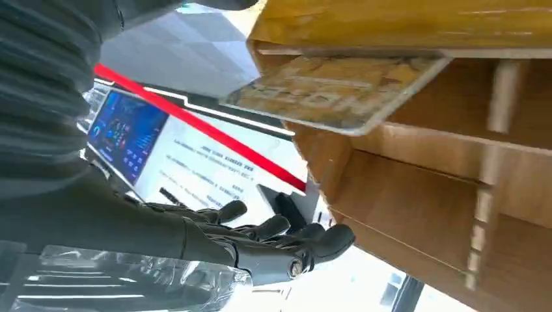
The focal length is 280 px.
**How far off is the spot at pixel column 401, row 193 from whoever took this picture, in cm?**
18.8

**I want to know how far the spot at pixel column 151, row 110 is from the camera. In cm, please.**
491.6

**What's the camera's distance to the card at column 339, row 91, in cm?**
7.6

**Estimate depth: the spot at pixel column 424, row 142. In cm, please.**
17.0

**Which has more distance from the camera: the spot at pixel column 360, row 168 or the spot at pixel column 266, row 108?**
spot at pixel column 360, row 168

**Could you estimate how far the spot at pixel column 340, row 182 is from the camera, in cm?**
21.5

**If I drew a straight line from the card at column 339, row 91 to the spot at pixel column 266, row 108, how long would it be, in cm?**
2.0

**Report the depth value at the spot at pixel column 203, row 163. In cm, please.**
400.2

